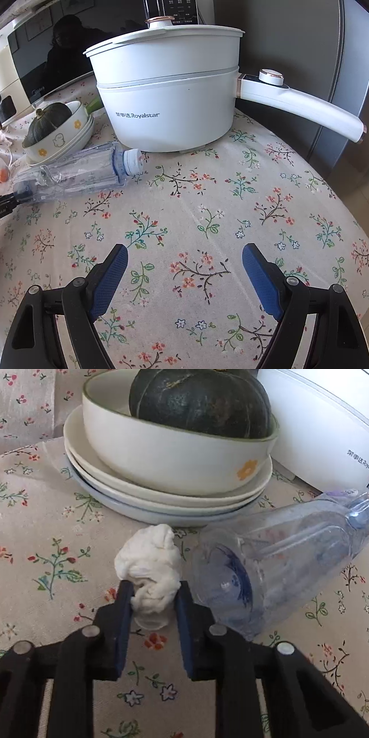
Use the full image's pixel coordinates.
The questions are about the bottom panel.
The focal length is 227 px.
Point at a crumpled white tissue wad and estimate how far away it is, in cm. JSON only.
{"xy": [150, 569], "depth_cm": 10.9}
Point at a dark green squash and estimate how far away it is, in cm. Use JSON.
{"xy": [200, 399], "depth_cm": 10.3}
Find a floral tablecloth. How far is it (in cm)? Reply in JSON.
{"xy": [16, 535], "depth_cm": 13.8}
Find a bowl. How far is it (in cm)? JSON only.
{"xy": [174, 454], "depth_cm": 11.3}
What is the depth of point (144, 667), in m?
0.101
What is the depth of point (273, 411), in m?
0.206
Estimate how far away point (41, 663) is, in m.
0.063
